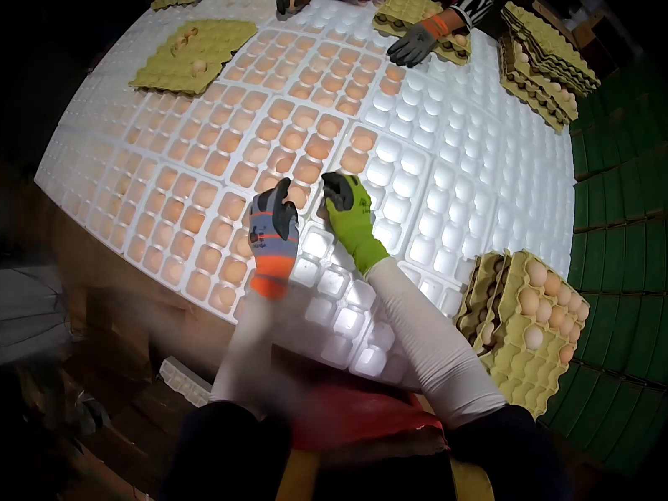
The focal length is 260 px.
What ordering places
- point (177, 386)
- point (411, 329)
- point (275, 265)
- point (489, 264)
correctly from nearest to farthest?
point (411, 329)
point (275, 265)
point (489, 264)
point (177, 386)

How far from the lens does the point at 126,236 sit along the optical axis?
43.9 centimetres

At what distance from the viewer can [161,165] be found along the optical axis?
0.45 metres

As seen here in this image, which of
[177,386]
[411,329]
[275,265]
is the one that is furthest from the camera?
[177,386]

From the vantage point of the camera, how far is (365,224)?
0.40 m

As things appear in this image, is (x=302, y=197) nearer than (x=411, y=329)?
No

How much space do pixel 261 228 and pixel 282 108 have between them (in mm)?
332

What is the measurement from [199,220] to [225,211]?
0.06m

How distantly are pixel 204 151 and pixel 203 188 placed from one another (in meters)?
0.08

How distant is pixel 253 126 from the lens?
0.48 m

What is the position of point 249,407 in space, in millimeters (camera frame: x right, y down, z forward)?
(-113, 217, 291)

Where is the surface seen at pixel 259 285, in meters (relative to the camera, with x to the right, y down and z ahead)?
(-0.113, 0.054, 0.377)

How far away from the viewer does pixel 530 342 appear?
0.32 m

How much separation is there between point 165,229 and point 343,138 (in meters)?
0.43

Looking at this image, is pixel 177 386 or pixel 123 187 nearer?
pixel 123 187

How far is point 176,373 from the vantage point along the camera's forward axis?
2.815 ft

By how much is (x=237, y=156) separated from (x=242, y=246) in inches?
7.39

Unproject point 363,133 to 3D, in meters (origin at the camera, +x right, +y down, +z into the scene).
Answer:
(0.070, -0.264, 0.533)

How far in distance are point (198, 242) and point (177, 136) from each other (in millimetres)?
263

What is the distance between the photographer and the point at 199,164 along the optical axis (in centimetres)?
48.1

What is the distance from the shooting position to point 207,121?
1.548 ft

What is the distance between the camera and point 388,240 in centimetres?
49.2

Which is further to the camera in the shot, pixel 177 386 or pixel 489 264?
pixel 177 386
